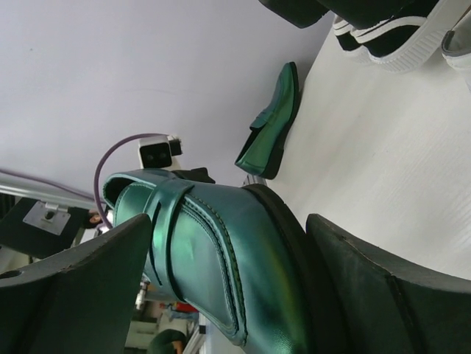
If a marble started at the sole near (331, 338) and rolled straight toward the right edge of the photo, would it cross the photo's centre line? No
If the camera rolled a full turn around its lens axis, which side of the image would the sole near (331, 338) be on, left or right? Right
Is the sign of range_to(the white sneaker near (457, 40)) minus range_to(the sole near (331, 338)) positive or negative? Positive
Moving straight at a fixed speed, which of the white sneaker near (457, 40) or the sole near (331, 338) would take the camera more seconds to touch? The white sneaker
